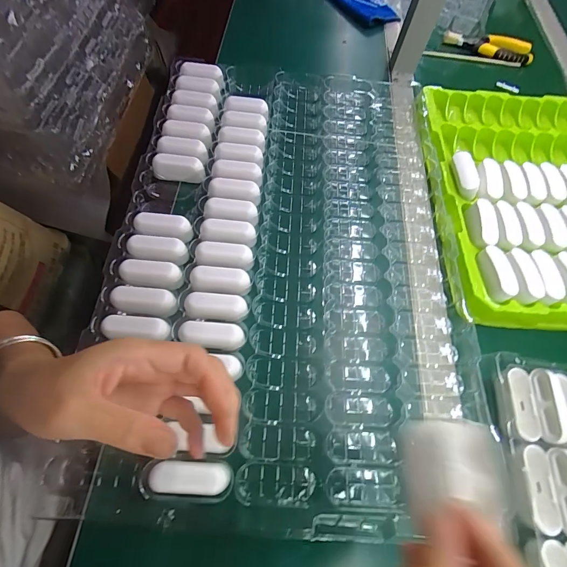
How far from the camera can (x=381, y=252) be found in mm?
391

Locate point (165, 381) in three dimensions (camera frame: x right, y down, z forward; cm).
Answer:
(-8.0, 6.6, 21.8)

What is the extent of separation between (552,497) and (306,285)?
11.43 inches

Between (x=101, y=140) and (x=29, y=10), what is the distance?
0.885 feet

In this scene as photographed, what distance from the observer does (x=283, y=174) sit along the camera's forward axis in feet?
1.419

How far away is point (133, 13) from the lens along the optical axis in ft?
3.070

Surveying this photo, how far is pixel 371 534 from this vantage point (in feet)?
0.890

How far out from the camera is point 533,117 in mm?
531

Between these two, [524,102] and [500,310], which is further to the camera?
[524,102]

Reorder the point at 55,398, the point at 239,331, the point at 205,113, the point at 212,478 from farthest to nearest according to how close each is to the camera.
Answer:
the point at 205,113, the point at 239,331, the point at 212,478, the point at 55,398

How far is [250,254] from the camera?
35.7 cm

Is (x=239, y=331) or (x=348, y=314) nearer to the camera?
(x=239, y=331)

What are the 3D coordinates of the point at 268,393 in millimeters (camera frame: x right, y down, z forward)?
(-15, 108, 317)

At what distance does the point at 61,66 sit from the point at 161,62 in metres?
0.688

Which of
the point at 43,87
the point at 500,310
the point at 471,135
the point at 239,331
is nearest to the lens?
the point at 239,331

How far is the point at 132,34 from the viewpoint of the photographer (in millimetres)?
927

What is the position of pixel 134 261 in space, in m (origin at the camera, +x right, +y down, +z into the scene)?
(-0.158, -0.024, 0.341)

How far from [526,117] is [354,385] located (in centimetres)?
53.8

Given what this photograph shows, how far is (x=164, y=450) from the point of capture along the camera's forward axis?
178mm

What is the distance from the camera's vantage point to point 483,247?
0.385m

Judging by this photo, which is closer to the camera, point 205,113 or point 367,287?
point 367,287

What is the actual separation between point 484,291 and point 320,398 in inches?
8.54

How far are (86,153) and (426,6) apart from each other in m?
0.739
